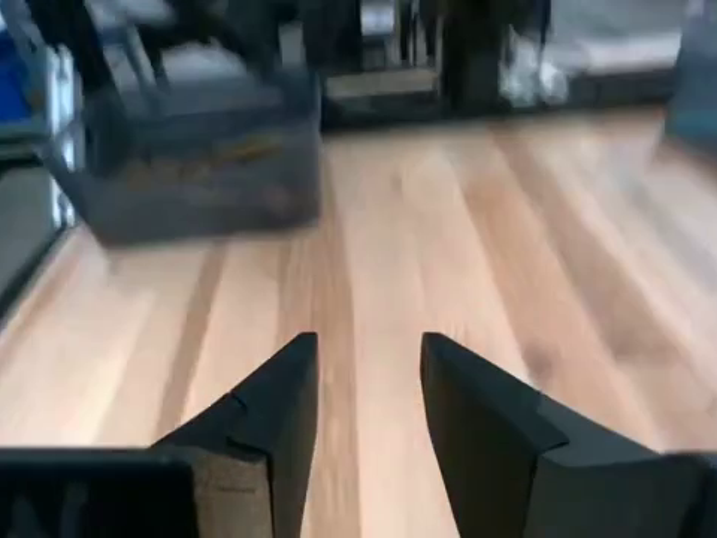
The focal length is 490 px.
* **the spot at (557, 257) vs the spot at (290, 461) nearer:** The spot at (290, 461).
* **closer to camera (the spot at (429, 389) vs the spot at (61, 326)):** The spot at (429, 389).
* **depth of the spot at (399, 453):** 22 centimeters.
